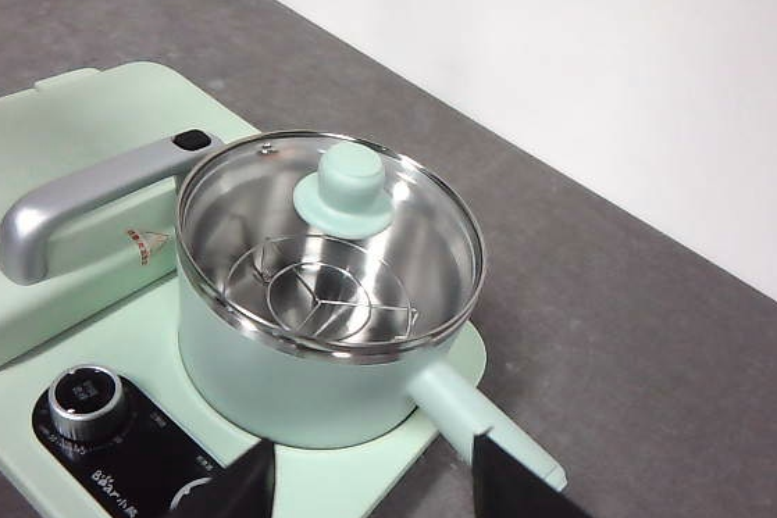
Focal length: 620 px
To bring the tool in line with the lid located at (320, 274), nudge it left.
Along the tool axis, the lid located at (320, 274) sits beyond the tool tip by 24.2 centimeters.
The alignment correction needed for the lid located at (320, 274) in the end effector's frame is 3.1 centimeters to the left and 4.1 centimeters down.
